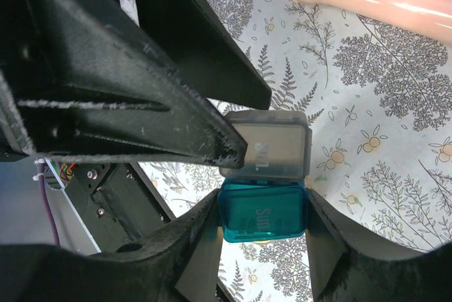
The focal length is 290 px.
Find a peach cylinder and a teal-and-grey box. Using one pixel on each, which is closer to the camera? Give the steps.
Peach cylinder: pixel (431, 21), depth ≈ 22.3 cm
Teal-and-grey box: pixel (263, 225), depth ≈ 12.5 cm
Comparison: 12.5 < 22.3
Closer to the camera: teal-and-grey box
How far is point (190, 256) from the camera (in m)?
0.080
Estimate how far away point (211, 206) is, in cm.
11.5
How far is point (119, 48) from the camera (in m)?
0.090
